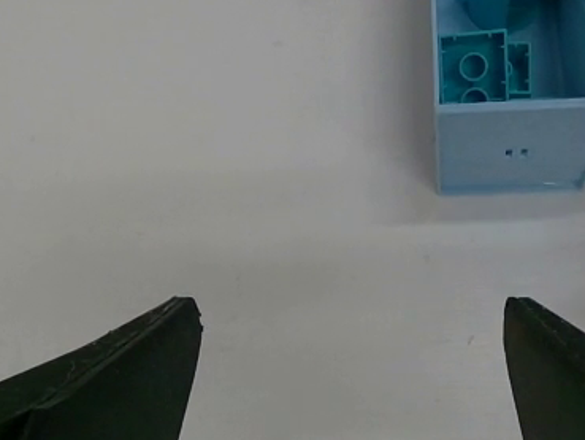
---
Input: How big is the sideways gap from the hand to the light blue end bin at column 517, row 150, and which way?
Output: right 73 millimeters
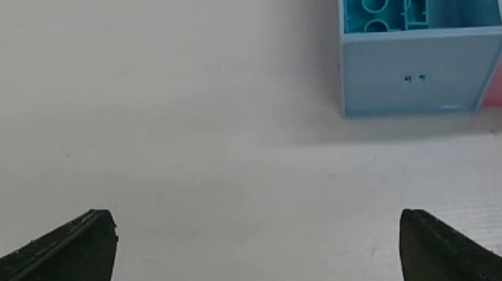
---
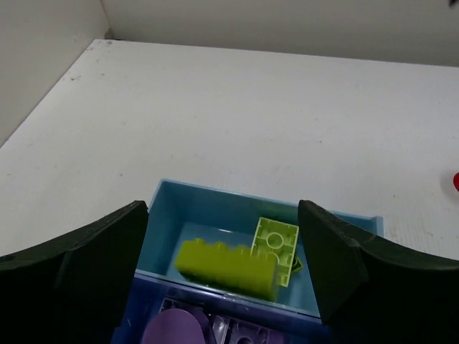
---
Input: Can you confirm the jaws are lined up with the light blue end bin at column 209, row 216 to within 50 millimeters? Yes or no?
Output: no
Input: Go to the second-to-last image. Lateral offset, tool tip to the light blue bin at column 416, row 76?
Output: right 75 millimeters
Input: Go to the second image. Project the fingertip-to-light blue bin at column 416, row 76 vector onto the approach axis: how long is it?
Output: 125 millimeters
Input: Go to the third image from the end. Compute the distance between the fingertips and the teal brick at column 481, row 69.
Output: 184 millimeters
